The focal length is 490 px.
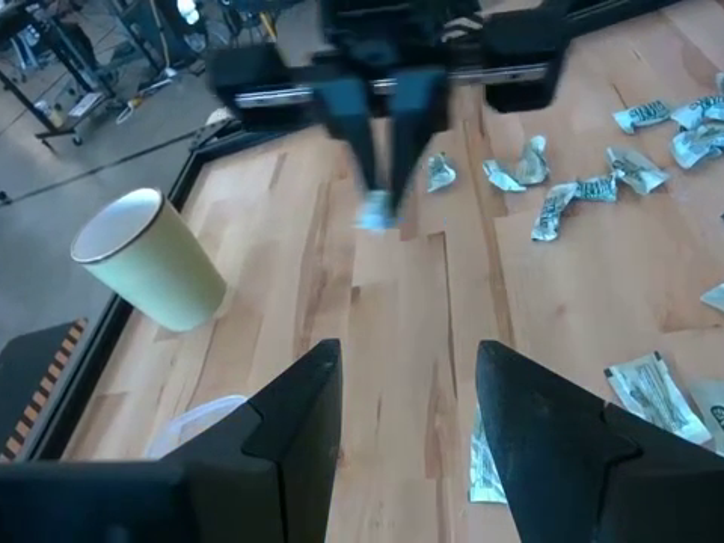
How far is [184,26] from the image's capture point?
3604 millimetres

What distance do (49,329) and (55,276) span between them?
0.479 meters

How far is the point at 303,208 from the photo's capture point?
551 millimetres

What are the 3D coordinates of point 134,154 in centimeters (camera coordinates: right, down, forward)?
(-155.8, -80.2, 336.0)

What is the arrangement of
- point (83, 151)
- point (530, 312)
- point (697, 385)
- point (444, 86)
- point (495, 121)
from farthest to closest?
point (83, 151), point (495, 121), point (530, 312), point (697, 385), point (444, 86)

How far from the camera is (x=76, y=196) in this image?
129.04 inches

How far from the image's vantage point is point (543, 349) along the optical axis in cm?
32.5

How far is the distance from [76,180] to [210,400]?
12.160ft

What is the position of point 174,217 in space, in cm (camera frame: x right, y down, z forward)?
(-17.1, -4.9, 44.5)

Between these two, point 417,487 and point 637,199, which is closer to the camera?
point 417,487

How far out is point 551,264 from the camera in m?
0.369

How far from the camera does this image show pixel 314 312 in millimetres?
434

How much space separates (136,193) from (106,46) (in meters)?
4.282

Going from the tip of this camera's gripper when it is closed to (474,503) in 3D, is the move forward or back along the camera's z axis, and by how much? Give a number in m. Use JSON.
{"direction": "forward", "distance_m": 0.168}

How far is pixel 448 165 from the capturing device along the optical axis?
19.71 inches

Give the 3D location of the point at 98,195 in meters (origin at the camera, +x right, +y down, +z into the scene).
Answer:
(-1.694, -0.490, 3.149)

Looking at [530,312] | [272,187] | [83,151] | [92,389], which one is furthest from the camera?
[83,151]

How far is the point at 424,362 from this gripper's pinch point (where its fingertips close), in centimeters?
25.1

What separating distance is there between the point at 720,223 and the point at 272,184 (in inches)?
18.26

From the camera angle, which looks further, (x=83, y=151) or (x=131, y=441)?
(x=83, y=151)

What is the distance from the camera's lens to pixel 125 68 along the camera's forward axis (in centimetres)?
397.8

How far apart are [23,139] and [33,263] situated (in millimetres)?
2281

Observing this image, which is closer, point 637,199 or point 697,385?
point 697,385

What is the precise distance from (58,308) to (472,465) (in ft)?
8.597

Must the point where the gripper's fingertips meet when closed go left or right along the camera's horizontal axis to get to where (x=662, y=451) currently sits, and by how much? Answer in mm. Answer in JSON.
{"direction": "right", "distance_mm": 26}

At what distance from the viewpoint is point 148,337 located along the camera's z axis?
504 millimetres

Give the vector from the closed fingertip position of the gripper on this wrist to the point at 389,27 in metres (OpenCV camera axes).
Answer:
(0.003, -0.144, 0.138)
